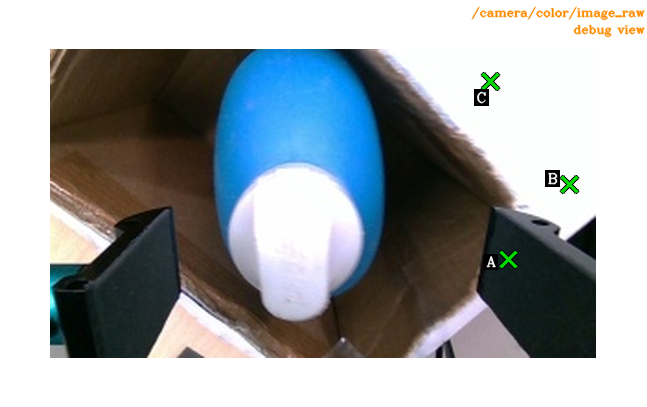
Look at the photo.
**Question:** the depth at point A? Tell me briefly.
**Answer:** Roughly 0.09m from the viewpoint.

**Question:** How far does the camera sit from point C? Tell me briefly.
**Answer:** About 0.28m.

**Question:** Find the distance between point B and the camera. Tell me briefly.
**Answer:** 0.31m, roughly.

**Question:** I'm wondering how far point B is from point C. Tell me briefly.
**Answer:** Close to 0.10m.

